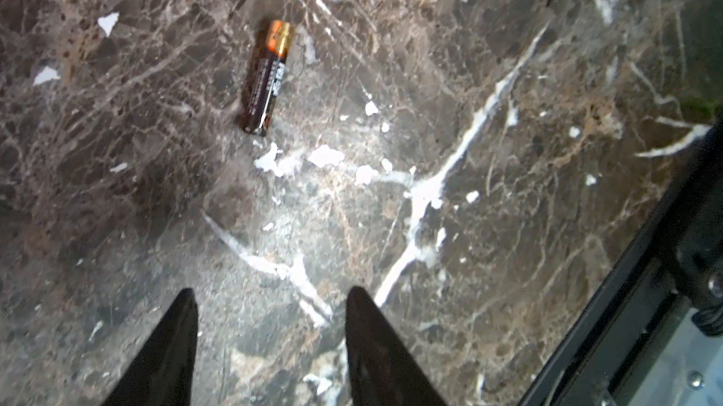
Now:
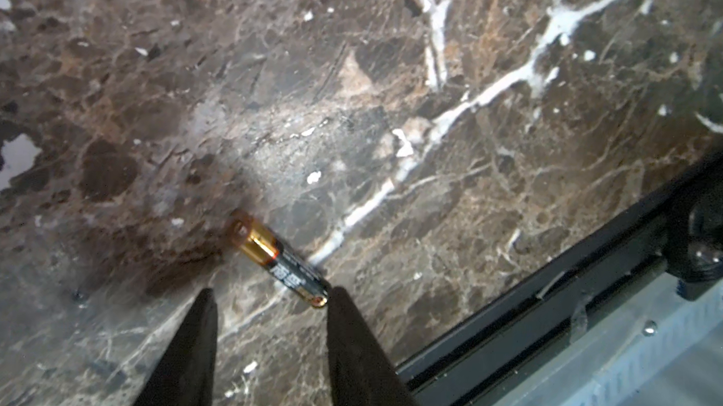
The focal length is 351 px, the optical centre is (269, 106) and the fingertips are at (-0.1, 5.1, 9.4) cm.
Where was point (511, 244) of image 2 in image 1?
[480, 390]
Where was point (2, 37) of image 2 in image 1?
out of view
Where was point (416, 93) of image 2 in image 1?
[309, 339]
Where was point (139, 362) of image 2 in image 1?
out of view
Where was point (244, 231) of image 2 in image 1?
out of view
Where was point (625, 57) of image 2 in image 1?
[515, 169]
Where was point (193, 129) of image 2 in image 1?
out of view
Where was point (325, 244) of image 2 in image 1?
out of view
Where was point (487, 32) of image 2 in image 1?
[352, 252]
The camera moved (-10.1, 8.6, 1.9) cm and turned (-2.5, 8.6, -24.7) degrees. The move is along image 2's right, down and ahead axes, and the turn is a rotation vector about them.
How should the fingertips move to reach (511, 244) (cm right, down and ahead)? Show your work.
In image 1: (480, 390)
Lens distortion: small
Without the rotation = (480, 390) rotated by (2.5, -8.6, 24.7) degrees = (290, 399)
Shift in x = 290 − 511 = -221 px
Pixels from centre = 290 − 269 = 21 px
Depth = (focal length × move right − pixels from centre × move ahead) / shift = (351 × (-10.1) − 21 × 1.9) / (-221) = (-3545.1 − 39.9) / (-221) = -3585 / (-221) = 16.2 cm
Right of the camera ≈ 11.2 cm
Down from the camera ≈ 6.0 cm
From the fingertips = (right, down, depth) − fingertips = (11.2, 6.0, 16.2) − (-0.1, 5.1, 9.4) = (11.3, 0.9, 6.8) cm
Between the fingers? no
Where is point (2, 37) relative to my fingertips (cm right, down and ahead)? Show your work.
In image 1: out of view, so can't triangulate
Depth ≈ 9.0 cm
Right of the camera ≈ -6.8 cm
Down from the camera ≈ -1.6 cm
From the fingertips = (right, down, depth) − fingertips = (-6.8, -1.6, 9.0) − (-0.1, 5.1, 9.4) = (-6.7, -6.7, -0.4) cm
Between the fingers? no
